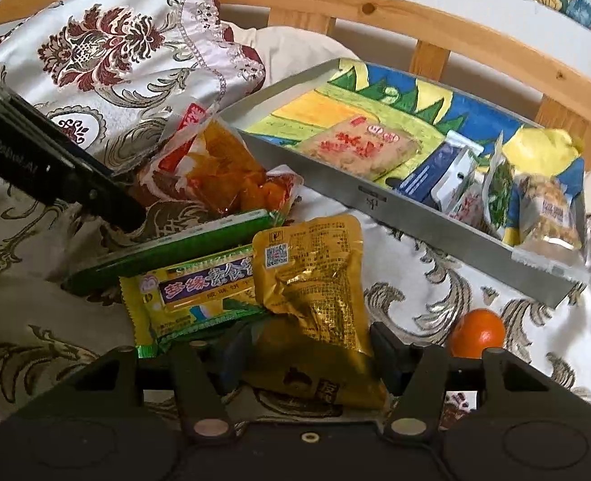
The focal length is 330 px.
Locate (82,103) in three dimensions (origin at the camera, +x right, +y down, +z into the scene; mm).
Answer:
(-220, -141, 275)

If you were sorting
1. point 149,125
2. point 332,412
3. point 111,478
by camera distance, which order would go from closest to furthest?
point 111,478 → point 332,412 → point 149,125

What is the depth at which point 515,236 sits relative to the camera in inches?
9.36

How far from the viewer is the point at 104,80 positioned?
352 millimetres

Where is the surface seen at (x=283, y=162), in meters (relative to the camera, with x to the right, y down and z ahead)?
(-0.011, -0.066, 0.282)

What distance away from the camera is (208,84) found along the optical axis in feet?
1.178

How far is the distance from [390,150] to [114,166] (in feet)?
0.843

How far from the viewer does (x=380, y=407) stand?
0.116 metres

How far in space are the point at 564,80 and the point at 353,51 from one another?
0.313 meters

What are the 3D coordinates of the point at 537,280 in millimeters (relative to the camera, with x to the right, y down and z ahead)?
(164, 26, 186)

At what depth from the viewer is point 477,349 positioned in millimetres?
153

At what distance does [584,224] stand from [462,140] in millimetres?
172

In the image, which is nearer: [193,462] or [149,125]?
[193,462]

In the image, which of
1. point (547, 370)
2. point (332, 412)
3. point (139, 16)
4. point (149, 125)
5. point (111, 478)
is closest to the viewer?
point (111, 478)

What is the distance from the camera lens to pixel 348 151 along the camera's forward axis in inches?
11.29

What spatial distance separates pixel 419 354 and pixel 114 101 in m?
0.355

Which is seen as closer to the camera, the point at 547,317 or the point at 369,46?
the point at 547,317

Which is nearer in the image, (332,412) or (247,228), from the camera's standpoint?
(332,412)

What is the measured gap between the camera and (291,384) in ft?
0.404

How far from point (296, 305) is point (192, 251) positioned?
8.5cm

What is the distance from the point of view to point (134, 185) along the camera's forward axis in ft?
0.806

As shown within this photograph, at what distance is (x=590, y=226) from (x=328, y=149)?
26.8 cm

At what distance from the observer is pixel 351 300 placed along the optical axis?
14.2cm
